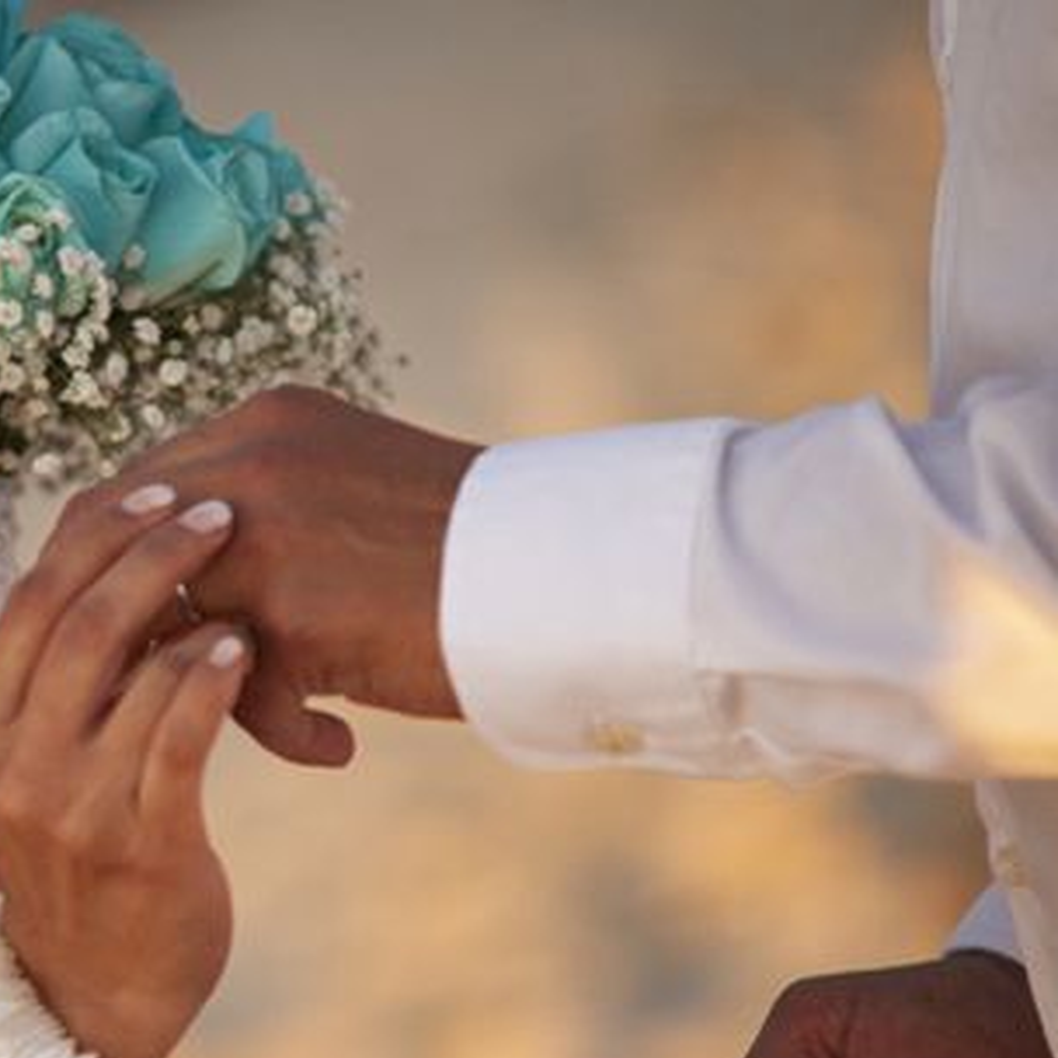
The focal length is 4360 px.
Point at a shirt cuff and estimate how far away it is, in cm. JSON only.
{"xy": [582, 596], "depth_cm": 115.2}
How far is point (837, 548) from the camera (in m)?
1.14
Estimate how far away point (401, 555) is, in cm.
119.5
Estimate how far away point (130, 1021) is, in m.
1.28
